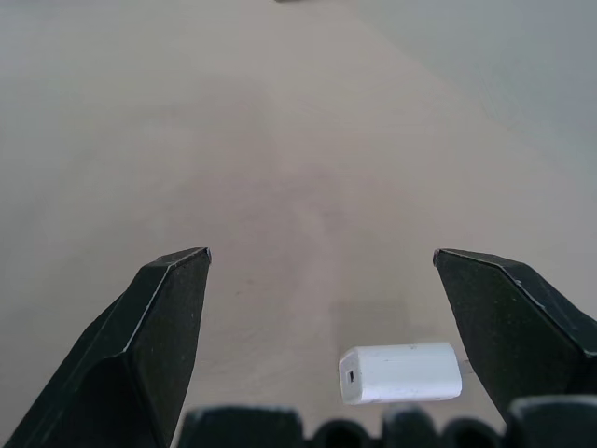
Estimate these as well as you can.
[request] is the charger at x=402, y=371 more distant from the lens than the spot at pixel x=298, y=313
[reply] No
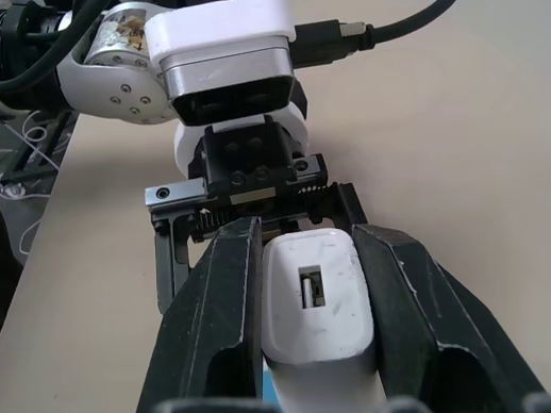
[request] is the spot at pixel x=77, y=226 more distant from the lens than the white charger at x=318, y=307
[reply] Yes
